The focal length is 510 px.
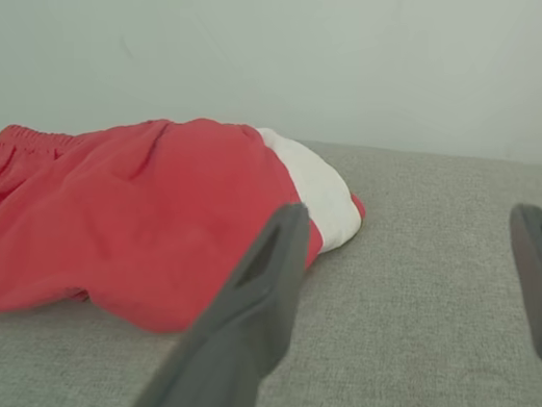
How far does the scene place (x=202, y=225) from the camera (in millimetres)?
280

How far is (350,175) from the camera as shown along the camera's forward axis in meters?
0.381

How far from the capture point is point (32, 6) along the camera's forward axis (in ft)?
2.134

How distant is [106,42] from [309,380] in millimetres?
542

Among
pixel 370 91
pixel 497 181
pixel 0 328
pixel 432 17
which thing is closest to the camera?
pixel 0 328

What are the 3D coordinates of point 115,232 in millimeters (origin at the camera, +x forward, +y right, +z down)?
(280, -76, 15)

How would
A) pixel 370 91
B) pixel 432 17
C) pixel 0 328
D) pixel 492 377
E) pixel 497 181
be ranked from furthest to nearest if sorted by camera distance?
1. pixel 370 91
2. pixel 432 17
3. pixel 497 181
4. pixel 0 328
5. pixel 492 377

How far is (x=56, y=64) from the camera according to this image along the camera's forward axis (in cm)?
67.7

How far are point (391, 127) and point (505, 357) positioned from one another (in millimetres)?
421

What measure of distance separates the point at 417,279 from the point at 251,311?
0.205 m

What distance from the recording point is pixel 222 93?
25.20 inches

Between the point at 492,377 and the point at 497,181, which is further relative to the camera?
the point at 497,181

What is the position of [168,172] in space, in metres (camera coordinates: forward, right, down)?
(0.320, -0.058, -0.018)

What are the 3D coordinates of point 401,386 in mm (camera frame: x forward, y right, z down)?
(213, 56, 80)

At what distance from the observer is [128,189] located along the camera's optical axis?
11.90 inches

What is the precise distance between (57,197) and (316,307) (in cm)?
15.4

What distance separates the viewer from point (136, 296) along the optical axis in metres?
0.240

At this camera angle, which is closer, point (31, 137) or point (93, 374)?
point (93, 374)

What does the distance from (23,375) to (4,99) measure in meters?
0.561

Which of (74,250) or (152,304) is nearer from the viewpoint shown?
(152,304)

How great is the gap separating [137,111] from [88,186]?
393 mm

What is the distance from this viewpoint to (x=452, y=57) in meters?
0.546

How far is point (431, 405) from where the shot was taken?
0.204 metres
